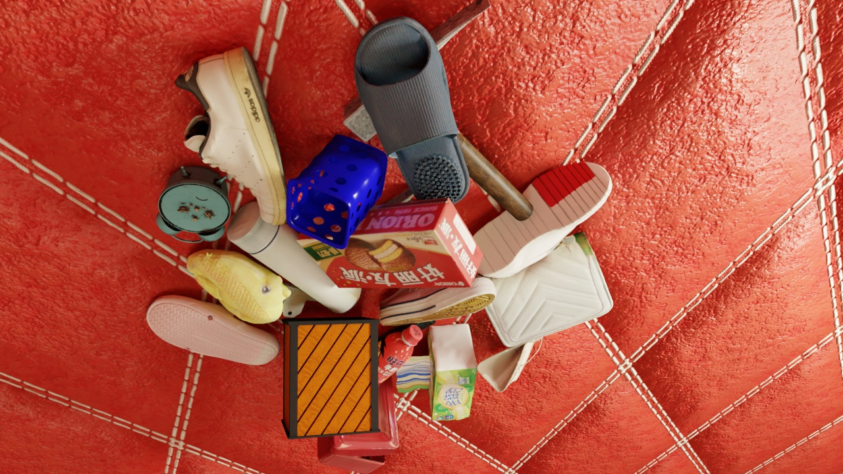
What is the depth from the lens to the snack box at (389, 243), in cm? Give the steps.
Edge pixels: (308, 253), (474, 239)
Actual span parallel to the image plane ≈ 22.7 cm
Span in pixels = √((474 - 308)² + (253 - 239)²) = 167 px
Focal length ≈ 600 px
Depth = focal length × actual span / span in pixels = 600 × 22.7 / 167 = 81.6 cm
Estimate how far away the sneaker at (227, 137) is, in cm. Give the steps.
Edge pixels: (215, 54), (272, 224)
Actual span parallel to the image plane ≈ 21.3 cm
Span in pixels = √((272 - 215)² + (224 - 54)²) = 179 px
Depth = focal length × actual span / span in pixels = 600 × 21.3 / 179 = 71.4 cm
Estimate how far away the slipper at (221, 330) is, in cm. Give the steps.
Edge pixels: (146, 313), (279, 348)
Actual span parallel to the image plane ≈ 22.8 cm
Span in pixels = √((279 - 146)² + (348 - 313)²) = 138 px
Depth = focal length × actual span / span in pixels = 600 × 22.8 / 138 = 99.1 cm
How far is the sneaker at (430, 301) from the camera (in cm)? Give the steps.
Edge pixels: (380, 310), (496, 292)
Actual span parallel to the image plane ≈ 19.0 cm
Span in pixels = √((496 - 380)² + (310 - 292)²) = 117 px
Depth = focal length × actual span / span in pixels = 600 × 19.0 / 117 = 97.4 cm
